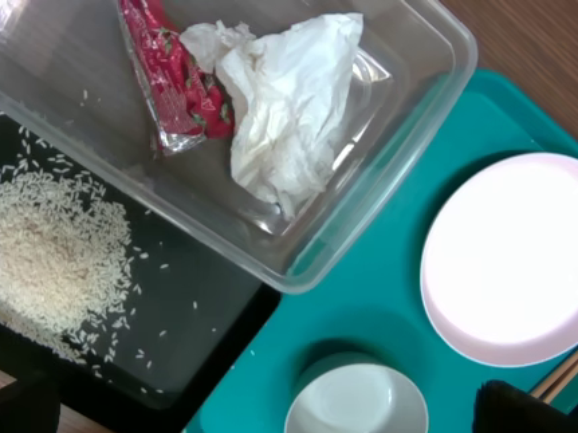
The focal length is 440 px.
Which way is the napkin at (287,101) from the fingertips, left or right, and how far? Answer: right 0.013m
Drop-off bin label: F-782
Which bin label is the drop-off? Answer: The drop-off bin label is F-782.
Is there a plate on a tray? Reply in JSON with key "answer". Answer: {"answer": "yes"}
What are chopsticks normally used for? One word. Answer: Eating
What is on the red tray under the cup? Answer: The tray under the cup is teal, not red.
